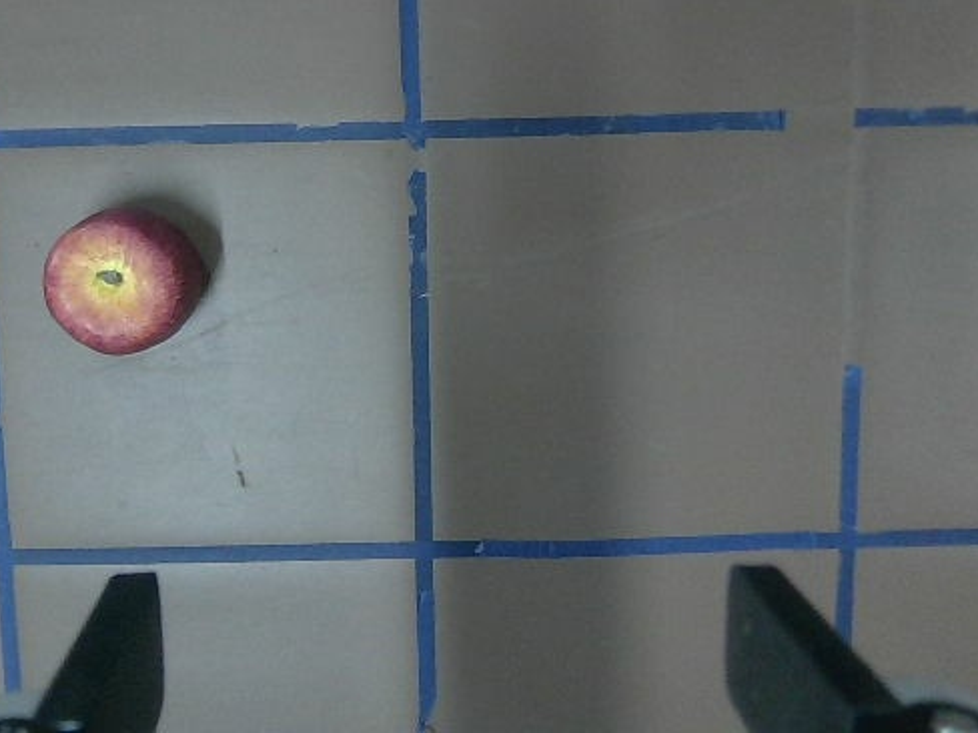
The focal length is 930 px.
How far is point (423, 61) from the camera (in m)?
0.49
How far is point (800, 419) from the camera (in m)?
0.52
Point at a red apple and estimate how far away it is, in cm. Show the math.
Position in the image: (127, 277)
Edges: (69, 333), (175, 227)
Apparent size = sqrt((175 - 69)^2 + (333 - 227)^2) = 150 px
Actual size: about 7.4 cm
Depth = focal length * actual size / apparent size = 930 * 7.4 / 150 = 45.9 cm
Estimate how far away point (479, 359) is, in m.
0.52
